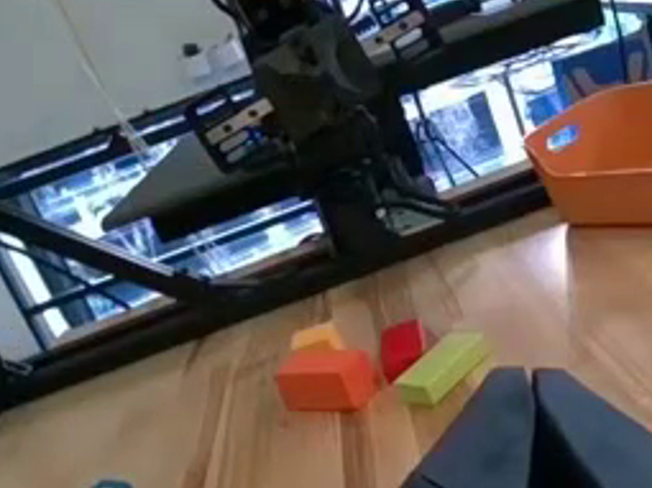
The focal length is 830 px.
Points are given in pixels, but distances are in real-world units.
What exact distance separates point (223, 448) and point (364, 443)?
0.109m

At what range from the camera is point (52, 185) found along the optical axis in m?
3.613

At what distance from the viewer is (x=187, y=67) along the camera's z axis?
3.287 metres

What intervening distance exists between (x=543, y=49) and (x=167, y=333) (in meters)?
0.656

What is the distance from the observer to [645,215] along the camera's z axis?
0.604 meters

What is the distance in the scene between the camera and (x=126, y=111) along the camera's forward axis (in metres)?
3.327

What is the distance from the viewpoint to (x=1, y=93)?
10.863 ft

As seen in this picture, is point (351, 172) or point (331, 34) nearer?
point (331, 34)

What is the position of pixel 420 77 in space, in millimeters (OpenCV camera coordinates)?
(129, -222, 1113)

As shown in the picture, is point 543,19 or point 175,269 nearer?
point 175,269

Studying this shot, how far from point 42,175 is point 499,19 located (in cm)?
274.6

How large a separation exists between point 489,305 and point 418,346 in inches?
3.10

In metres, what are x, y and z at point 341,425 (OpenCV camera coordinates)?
(0.011, 0.112, 0.515)

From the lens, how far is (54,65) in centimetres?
328.0

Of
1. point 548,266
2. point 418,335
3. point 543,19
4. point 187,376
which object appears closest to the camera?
point 418,335

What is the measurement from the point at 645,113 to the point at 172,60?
2.764 m

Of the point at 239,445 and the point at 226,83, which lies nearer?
the point at 239,445

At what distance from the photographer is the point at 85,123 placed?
131.64 inches

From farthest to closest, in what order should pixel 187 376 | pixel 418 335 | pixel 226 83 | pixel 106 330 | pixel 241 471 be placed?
pixel 226 83 > pixel 106 330 > pixel 187 376 > pixel 418 335 > pixel 241 471

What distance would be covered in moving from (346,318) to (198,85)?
275.2 cm

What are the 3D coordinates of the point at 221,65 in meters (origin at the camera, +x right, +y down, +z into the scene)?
(-0.381, -0.679, 3.285)

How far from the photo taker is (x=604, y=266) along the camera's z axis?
582 mm

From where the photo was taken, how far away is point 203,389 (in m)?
0.657
